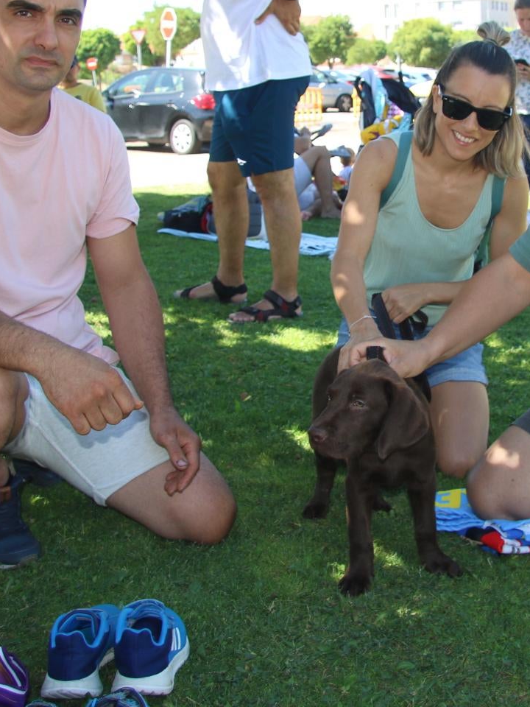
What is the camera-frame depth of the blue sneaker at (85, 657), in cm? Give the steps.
Opposite edges: (86, 608), (72, 699)
Real size across the view ≈ 22.5 cm
Apparent size = √((86 - 72)² + (699 - 608)²) = 92 px
Focal length ≈ 950 px
Distance = focal length × real size / apparent size = 950 × 22.5 / 92 = 232.3 cm
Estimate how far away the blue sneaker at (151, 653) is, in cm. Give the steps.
Opposite edges: (150, 599), (150, 696)
Real size across the view ≈ 23.9 cm
Apparent size = 696 - 599 = 97 px
Distance = focal length × real size / apparent size = 950 × 23.9 / 97 = 234.1 cm
